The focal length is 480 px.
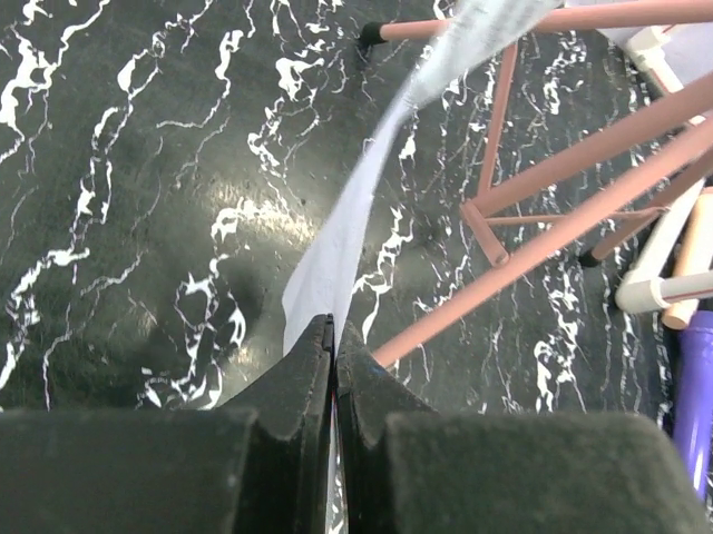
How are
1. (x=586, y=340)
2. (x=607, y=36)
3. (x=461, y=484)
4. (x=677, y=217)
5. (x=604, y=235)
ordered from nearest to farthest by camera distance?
(x=461, y=484), (x=586, y=340), (x=604, y=235), (x=677, y=217), (x=607, y=36)

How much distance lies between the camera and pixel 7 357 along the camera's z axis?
0.855ft

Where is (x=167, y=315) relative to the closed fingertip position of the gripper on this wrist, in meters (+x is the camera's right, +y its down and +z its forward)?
(-0.115, 0.012, 0.160)

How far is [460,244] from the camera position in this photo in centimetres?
45.3

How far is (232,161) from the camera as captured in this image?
1.179 feet

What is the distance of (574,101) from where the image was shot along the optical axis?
0.61 metres

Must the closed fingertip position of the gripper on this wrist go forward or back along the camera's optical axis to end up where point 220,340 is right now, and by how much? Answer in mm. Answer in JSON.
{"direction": "forward", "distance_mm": 173}

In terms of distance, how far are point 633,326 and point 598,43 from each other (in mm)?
403

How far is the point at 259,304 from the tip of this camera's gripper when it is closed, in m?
0.20

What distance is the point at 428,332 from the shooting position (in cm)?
30.5

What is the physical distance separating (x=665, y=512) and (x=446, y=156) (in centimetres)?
46.5

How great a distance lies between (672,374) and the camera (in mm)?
567

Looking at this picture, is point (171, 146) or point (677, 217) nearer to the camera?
point (171, 146)

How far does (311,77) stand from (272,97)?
46mm

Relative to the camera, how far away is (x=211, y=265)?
1.086 feet

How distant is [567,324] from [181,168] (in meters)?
0.40

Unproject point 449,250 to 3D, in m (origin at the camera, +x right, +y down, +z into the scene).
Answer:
(0.085, -0.015, 0.443)

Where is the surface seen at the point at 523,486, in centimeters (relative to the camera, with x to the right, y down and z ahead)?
(1.1, 1.4, 3.1)

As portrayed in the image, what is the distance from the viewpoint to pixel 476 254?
1.509ft

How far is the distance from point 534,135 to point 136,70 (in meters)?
0.42

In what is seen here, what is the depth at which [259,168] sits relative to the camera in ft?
1.21

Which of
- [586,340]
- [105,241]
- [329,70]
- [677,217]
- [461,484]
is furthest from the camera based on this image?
[677,217]

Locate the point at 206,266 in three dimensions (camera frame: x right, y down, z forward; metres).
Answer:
(-0.104, 0.000, 0.330)

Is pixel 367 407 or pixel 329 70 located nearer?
pixel 367 407

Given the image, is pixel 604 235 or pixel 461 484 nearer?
pixel 461 484

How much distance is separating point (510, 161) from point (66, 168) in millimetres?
416

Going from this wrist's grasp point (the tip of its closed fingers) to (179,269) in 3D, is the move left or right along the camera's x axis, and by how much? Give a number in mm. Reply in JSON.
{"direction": "left", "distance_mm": 111}
